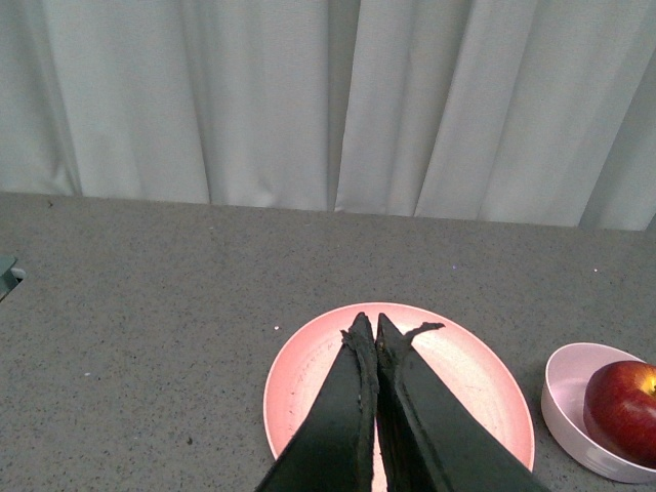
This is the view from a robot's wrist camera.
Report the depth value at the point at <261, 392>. Roughly 38.4 centimeters from the viewpoint.
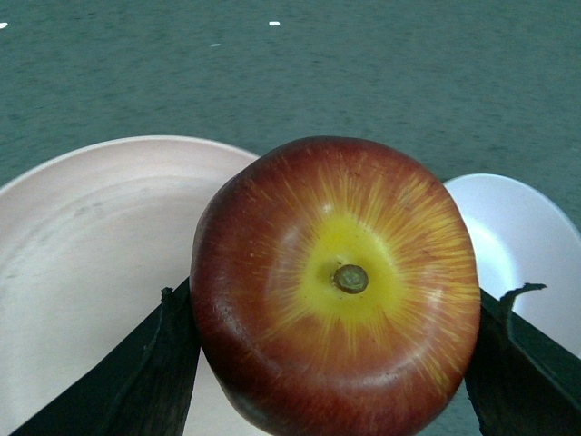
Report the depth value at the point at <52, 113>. Roughly 22.1 centimeters from the viewpoint.
